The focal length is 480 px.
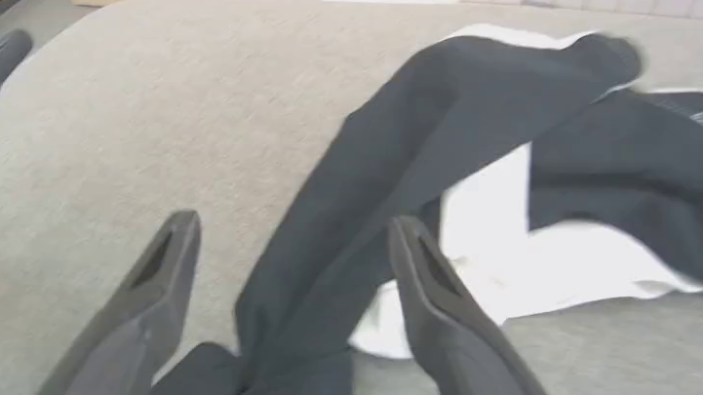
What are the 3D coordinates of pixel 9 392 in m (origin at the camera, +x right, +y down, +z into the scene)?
(-0.193, 0.112, 0.249)

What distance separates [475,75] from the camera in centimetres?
22.0

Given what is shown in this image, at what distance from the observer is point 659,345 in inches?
8.39

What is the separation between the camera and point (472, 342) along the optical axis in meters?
0.080

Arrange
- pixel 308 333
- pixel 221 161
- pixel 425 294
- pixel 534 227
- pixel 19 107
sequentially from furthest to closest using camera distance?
pixel 19 107 > pixel 221 161 > pixel 534 227 > pixel 308 333 > pixel 425 294

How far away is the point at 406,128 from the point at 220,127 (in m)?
0.177

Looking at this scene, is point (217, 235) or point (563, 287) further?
point (217, 235)

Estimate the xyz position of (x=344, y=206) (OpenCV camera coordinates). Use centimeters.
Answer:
(-0.3, 0.4, 21.4)

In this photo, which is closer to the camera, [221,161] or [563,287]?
[563,287]

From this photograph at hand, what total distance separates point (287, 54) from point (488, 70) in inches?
8.82

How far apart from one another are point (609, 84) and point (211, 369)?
22.1cm

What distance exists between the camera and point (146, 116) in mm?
377

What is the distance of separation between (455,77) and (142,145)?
0.805 feet

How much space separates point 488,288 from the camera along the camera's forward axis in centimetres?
22.6

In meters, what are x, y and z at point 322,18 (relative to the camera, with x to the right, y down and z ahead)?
(-0.026, -0.166, 0.441)

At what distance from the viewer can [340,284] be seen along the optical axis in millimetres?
198

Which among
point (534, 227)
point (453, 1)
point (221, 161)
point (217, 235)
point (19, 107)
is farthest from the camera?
point (453, 1)

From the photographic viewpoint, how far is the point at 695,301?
0.730 ft

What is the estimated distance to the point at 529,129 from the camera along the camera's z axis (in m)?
0.214

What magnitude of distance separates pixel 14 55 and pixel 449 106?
192 mm

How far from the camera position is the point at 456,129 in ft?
0.688

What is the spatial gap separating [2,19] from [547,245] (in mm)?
2110
